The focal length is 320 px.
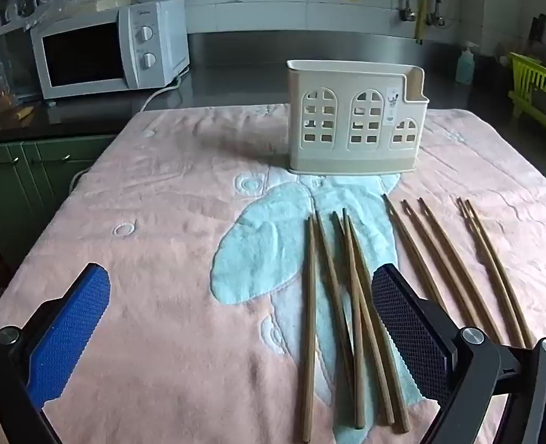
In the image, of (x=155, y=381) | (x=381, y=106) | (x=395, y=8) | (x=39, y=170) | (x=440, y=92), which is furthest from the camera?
(x=395, y=8)

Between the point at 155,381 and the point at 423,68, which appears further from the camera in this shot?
the point at 423,68

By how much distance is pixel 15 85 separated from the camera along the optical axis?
81.0 centimetres

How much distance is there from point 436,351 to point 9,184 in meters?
1.107

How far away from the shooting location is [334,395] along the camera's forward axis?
0.213 metres

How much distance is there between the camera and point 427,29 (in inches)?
39.39

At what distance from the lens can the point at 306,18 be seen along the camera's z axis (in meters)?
0.995

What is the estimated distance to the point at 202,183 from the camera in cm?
41.8

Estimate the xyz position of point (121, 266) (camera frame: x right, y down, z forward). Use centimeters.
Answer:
(-14.9, 4.8, 29.8)

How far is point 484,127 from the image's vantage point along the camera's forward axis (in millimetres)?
593

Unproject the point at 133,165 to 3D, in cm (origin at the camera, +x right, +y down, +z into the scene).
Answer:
(-21.2, -8.3, 45.4)

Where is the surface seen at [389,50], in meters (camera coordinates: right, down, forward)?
(0.465, -0.632, 1.057)

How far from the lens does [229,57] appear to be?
1055 millimetres

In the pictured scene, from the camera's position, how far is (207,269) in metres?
0.304

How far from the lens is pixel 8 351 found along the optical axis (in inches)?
2.16

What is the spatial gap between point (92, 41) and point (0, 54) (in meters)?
0.437

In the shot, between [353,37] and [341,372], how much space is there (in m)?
1.148

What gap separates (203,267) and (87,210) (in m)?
0.182

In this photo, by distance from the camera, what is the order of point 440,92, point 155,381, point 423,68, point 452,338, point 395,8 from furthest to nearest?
point 423,68 → point 395,8 → point 440,92 → point 155,381 → point 452,338

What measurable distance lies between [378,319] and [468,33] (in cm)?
126.4

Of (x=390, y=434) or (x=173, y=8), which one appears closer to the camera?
(x=390, y=434)

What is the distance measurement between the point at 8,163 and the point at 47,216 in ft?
0.695

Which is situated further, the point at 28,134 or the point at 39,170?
the point at 39,170
